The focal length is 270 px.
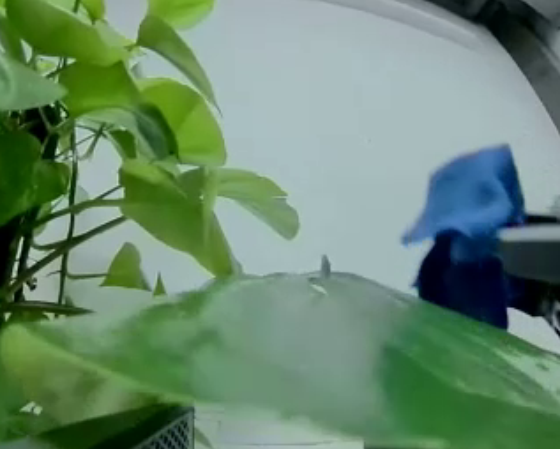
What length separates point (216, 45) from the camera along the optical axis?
0.884 metres

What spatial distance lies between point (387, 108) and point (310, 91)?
10.39 inches

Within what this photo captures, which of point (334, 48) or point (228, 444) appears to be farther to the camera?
point (334, 48)

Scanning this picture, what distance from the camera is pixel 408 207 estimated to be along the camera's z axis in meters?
0.685

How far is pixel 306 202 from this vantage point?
64.3 cm

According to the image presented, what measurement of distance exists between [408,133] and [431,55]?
0.676 meters

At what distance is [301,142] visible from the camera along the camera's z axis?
72.4 centimetres

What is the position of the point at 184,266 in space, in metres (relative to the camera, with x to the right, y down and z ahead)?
(-0.199, 0.083, 0.532)

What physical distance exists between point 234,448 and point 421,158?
2.975 feet

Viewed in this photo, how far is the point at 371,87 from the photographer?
2.919 ft

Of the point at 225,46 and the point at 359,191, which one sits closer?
the point at 359,191

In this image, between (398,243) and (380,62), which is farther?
(380,62)

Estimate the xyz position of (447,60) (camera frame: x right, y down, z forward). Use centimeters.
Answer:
(80.6, -83.3, 112.9)

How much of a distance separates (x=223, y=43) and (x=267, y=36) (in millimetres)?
173

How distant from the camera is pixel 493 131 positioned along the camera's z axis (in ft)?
3.089

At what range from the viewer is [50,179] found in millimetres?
197

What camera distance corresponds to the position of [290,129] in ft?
2.421

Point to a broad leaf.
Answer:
[317,357]
